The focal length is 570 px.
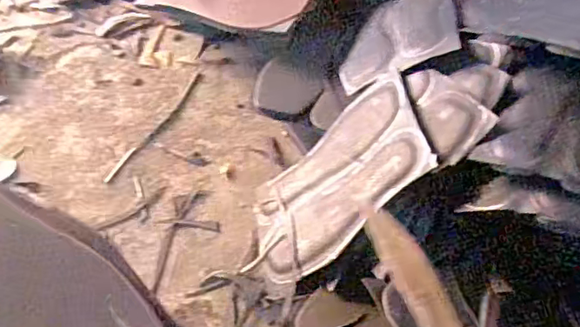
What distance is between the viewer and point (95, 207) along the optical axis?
2.561 ft

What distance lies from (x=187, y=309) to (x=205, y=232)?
0.351 feet

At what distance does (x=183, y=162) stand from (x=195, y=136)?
0.154ft

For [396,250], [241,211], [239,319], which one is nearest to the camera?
[396,250]

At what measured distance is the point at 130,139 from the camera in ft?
2.799

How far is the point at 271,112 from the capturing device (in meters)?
0.780

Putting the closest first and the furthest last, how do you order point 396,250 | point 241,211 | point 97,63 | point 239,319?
1. point 396,250
2. point 239,319
3. point 241,211
4. point 97,63

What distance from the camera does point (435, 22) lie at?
2.444ft

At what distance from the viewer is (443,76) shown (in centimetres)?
66.1

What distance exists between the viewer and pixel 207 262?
0.739m

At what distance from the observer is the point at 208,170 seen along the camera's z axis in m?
0.820

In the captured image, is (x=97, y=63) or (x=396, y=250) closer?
(x=396, y=250)

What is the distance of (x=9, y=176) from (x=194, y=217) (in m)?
0.277

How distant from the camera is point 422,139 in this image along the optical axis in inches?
23.76

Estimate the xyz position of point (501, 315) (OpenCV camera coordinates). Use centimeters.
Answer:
(22.7, 16.3, 60.8)

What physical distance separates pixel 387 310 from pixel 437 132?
19.8 centimetres

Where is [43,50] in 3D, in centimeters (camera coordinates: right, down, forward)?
(-41.2, -18.8, 95.3)

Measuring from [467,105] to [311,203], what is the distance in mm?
217

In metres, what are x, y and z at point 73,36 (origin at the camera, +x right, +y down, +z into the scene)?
(-0.368, -0.215, 0.968)

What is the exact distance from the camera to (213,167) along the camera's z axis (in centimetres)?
82.1

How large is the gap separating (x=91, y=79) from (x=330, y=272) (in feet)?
1.730

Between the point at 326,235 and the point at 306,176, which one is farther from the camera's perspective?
the point at 306,176

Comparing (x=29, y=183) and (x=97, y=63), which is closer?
(x=29, y=183)
